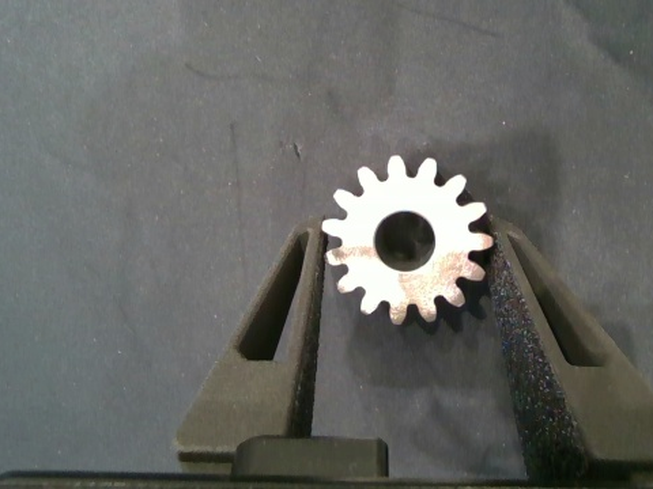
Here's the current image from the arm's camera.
(1) Tell me which of the spot at column 128, row 356 and the spot at column 242, row 60 sits nearer to the lens. Answer in JSON.
Solution: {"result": "spot at column 242, row 60"}
(2) what is distance of the spot at column 127, row 203 to the camera
Give it in cm. Answer in JSON.
Solution: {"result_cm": 14.9}
(3) For this image, is the camera closer to the spot at column 202, row 401 or not, when compared with the spot at column 200, row 143? Answer in JSON.
Solution: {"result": true}
(4) Range to the spot at column 121, row 156, in cm? Answer in JSON.
Solution: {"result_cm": 14.8}
(5) Estimate the true distance between the spot at column 121, row 156 and the spot at column 200, row 143. Give it in cm. Answer in JSON.
Solution: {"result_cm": 2.7}
(6) Could you estimate how far the spot at column 331, row 303 is from the camera, in cm? Answer in JSON.
Solution: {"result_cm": 13.9}
